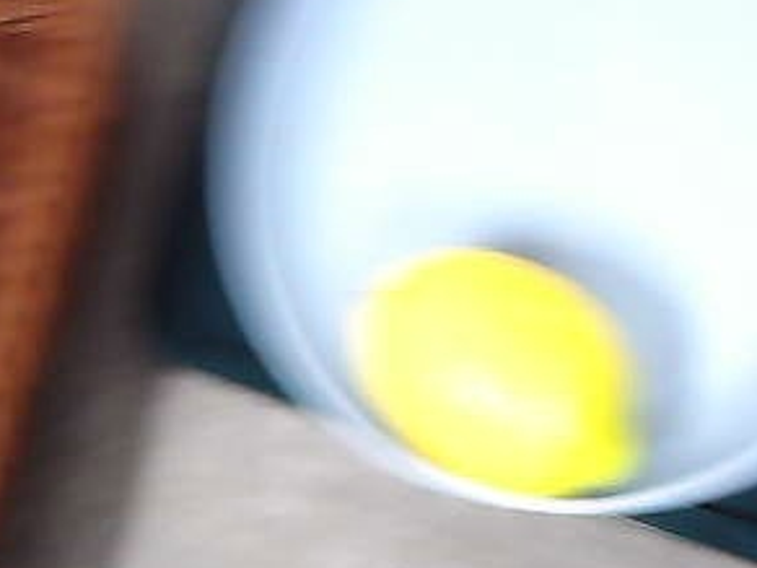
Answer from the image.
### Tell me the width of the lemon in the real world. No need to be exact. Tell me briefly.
The real-world width of the lemon is close to 0.07 m.

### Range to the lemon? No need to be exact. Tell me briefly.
The depth of the lemon is 0.27 m.

